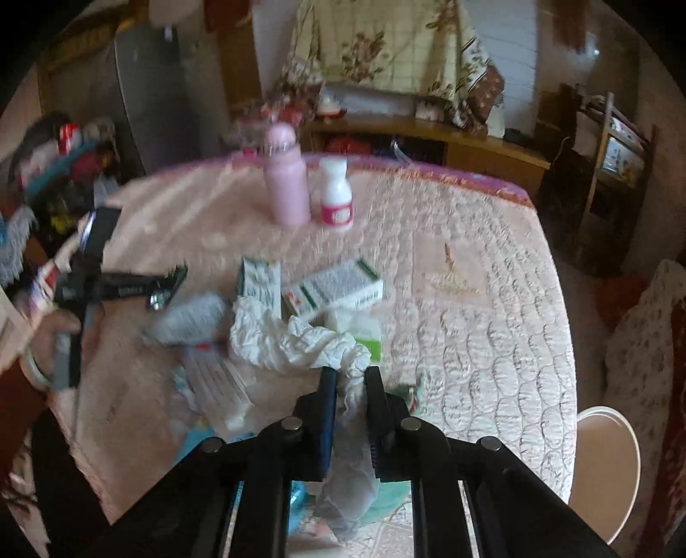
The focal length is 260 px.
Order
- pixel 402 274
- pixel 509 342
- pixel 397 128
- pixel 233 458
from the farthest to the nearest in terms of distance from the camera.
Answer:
pixel 397 128
pixel 402 274
pixel 509 342
pixel 233 458

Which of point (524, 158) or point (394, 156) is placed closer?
point (524, 158)

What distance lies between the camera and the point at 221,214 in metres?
0.474

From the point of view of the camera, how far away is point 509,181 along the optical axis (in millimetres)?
1041

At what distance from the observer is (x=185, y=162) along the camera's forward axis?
4.912ft

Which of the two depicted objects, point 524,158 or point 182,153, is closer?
point 524,158

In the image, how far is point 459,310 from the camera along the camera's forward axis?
0.287m

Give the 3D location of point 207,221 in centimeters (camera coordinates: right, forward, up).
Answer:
(-28.4, 46.4, 16.5)

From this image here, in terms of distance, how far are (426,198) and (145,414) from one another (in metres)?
0.561

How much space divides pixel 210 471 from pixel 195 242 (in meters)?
0.461

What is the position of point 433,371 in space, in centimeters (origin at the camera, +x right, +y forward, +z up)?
(8.4, 24.1, -6.7)

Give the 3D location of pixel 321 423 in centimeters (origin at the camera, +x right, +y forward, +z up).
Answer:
(-0.8, 7.8, -3.8)

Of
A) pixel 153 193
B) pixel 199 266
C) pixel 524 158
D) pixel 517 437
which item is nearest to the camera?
pixel 517 437

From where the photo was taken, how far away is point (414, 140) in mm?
1186

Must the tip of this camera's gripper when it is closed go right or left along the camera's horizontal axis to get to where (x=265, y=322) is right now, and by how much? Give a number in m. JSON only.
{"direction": "left", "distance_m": 0.046}

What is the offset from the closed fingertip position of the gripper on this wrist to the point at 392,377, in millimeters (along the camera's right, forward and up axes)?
(42, 111, -35)

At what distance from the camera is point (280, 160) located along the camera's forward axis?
1.083ft

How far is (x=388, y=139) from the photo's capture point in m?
1.228

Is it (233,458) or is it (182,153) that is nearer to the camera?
(233,458)

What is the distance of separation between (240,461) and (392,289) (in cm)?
27.2

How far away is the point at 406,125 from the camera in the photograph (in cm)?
113.1

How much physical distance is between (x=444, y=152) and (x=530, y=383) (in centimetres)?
122.9

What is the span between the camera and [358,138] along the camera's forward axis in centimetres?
126.7

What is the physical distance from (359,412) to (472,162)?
1349 millimetres

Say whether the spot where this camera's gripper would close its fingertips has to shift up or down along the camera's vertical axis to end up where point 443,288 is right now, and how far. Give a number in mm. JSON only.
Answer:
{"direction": "up", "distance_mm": 54}

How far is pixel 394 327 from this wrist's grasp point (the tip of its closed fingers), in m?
0.157

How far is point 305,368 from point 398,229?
324mm
